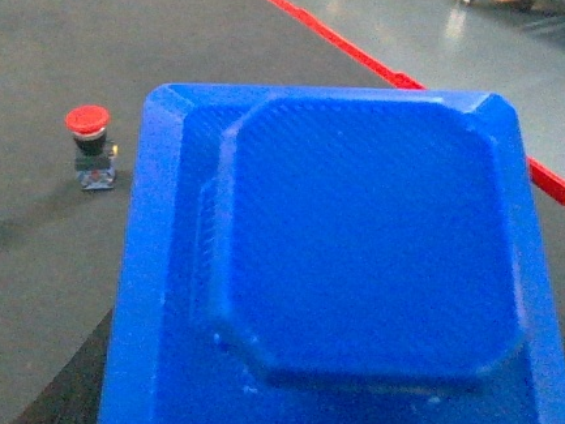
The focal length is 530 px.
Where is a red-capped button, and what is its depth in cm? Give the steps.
Pixel: (88, 119)
Edge pixels: (65, 120), (108, 120)
Apparent size = 108 − 65 = 43 px
Physical size ≈ 3.9 cm
Distance from the camera = focal length × physical size ÷ apparent size = 530 × 3.9 ÷ 43 = 48.1 cm
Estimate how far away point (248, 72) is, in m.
0.742
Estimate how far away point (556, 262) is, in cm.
46.0
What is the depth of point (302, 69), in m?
0.754
